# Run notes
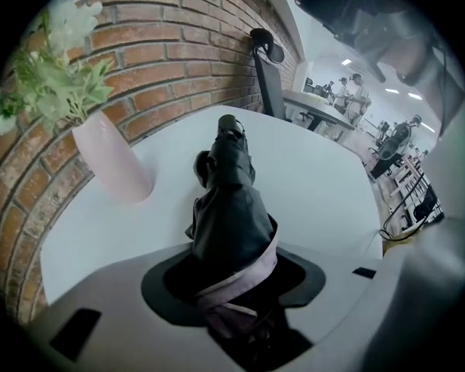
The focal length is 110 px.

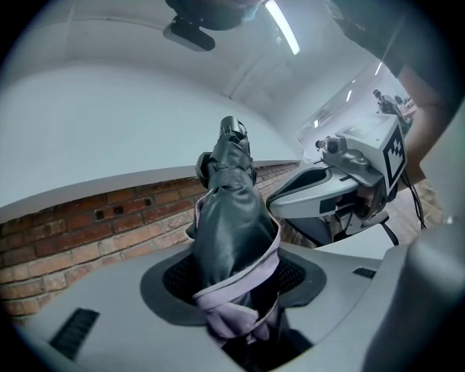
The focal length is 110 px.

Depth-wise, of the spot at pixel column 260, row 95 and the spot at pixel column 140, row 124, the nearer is the spot at pixel column 140, row 124.
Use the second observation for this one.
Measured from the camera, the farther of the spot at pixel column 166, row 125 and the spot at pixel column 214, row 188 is the spot at pixel column 166, row 125.
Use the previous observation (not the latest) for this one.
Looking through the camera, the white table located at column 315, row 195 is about 6.7 inches away.
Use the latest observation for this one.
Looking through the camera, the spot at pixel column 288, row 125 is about 102.5 inches away.
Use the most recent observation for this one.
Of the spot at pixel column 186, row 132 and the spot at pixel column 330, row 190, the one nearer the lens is the spot at pixel column 330, row 190.
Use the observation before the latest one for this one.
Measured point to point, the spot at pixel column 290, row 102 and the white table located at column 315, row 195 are 41.2 inches apart.
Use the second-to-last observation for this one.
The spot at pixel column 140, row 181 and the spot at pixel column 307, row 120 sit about 151.3 inches from each other.
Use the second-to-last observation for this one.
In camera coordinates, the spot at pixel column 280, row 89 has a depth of 23.7 inches.
